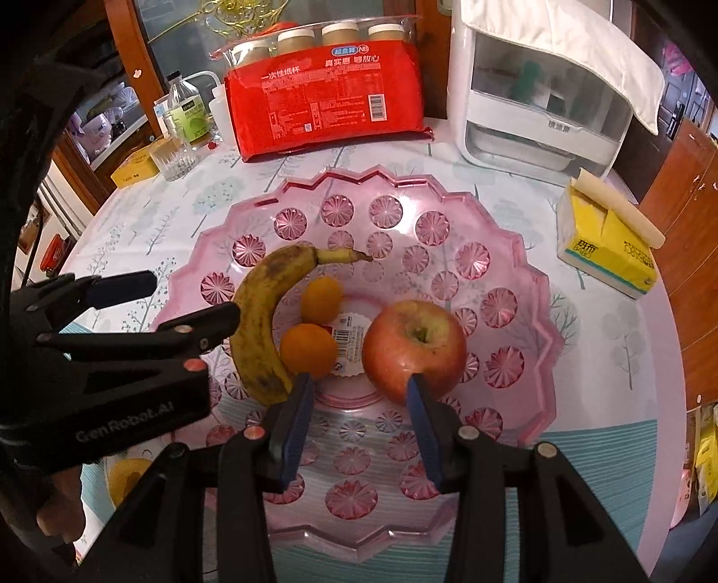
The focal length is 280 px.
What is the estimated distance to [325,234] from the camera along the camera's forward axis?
0.769 ft

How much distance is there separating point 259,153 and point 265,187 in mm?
72

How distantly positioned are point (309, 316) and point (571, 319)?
0.242 meters

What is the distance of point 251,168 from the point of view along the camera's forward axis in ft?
1.182

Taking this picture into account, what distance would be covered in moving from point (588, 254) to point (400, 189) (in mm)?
208

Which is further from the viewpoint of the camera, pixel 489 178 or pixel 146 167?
pixel 146 167

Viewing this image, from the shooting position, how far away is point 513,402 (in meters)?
0.135

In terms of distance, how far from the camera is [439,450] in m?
0.068

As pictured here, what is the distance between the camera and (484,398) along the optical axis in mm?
151

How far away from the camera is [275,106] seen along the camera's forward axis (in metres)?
0.291

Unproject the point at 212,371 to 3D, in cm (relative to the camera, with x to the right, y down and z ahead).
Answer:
(-10.9, 4.7, 17.7)

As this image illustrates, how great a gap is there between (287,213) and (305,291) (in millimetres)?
75

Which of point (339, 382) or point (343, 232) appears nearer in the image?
point (339, 382)

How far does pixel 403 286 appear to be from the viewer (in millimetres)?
228

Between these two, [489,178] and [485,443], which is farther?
[489,178]

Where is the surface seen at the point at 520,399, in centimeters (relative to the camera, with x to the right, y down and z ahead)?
(9.2, 5.2, 13.2)

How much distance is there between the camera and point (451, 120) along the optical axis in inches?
12.60

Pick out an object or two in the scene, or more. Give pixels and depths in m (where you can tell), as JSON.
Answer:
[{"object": "yellow tissue box", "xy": [605, 242]}, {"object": "red apple", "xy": [414, 350], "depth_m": 0.144}, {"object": "pink cut-glass plate", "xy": [507, 250]}, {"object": "spotted banana", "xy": [255, 323], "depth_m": 0.179}, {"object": "white appliance", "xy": [533, 90]}, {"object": "glass", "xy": [172, 157]}]
